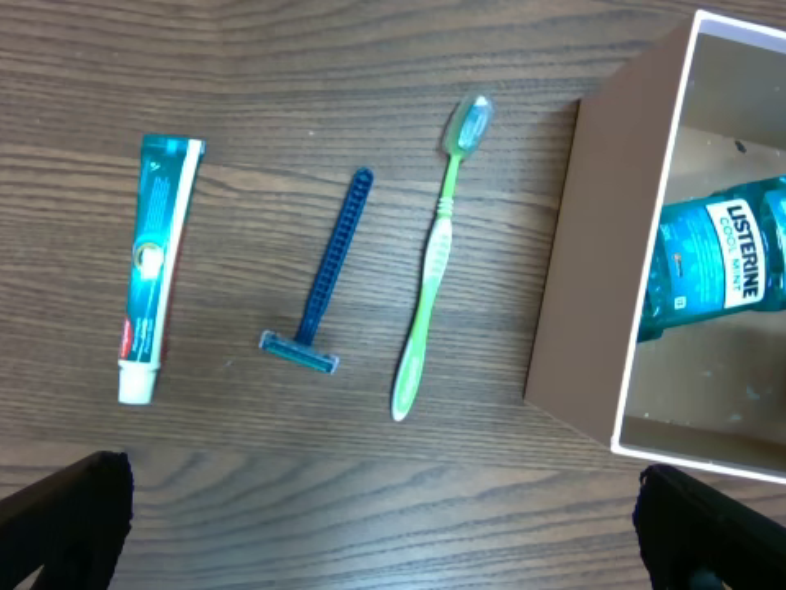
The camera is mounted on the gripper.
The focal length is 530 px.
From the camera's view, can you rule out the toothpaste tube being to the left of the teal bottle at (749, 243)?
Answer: No
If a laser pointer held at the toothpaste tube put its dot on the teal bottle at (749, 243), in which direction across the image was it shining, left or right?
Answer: Right
